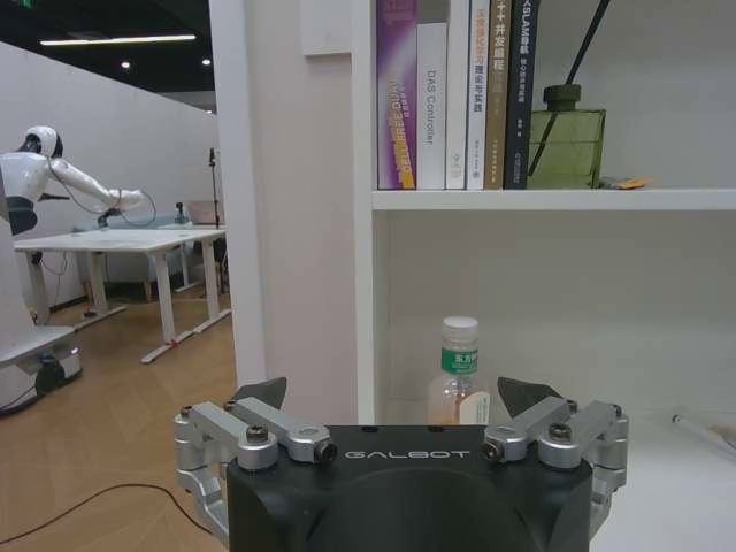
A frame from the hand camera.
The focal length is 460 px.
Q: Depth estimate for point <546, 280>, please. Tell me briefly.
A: It's roughly 26.8in from the lens.
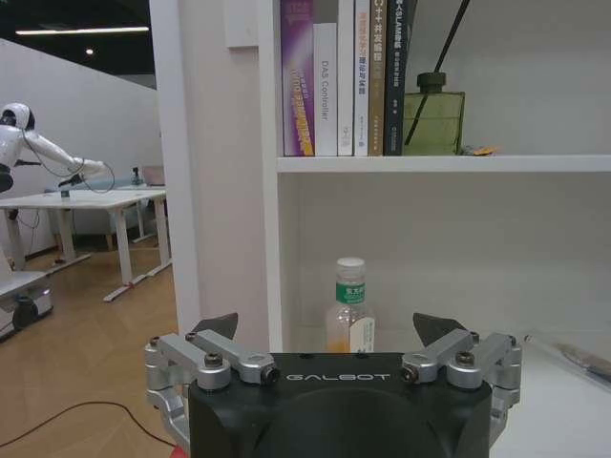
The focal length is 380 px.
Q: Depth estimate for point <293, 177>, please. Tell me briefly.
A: It's roughly 25.0in from the lens.
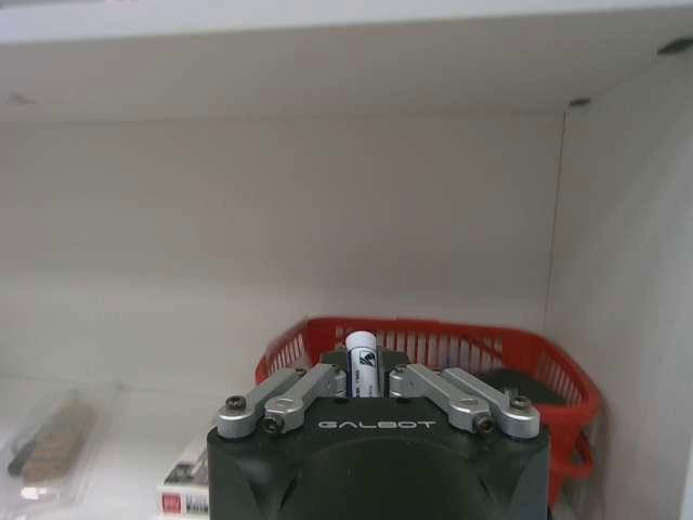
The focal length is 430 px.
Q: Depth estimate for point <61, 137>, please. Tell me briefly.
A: It's roughly 19.4in from the lens.
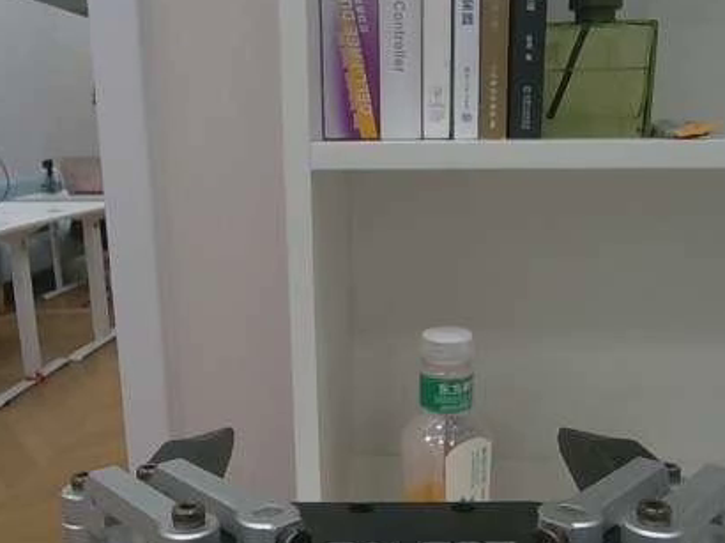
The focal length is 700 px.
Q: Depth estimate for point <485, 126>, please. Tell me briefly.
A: It's roughly 19.9in from the lens.
